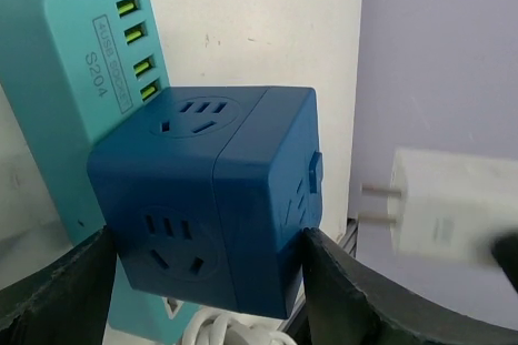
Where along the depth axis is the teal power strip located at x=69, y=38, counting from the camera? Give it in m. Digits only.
0.125

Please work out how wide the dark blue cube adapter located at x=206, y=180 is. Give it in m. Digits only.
0.077

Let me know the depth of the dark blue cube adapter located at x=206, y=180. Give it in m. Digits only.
0.115

